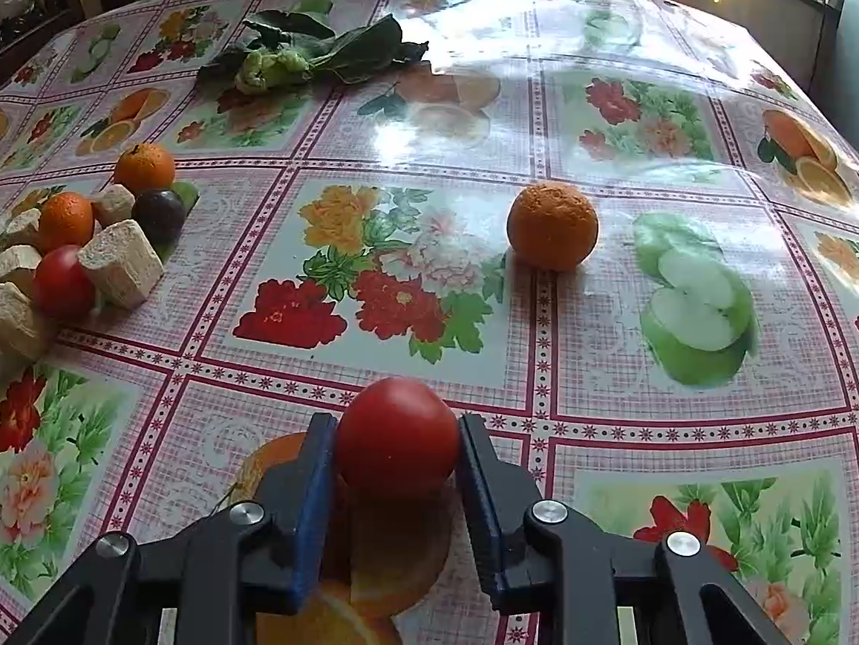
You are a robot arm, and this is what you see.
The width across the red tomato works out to 2.9 cm.
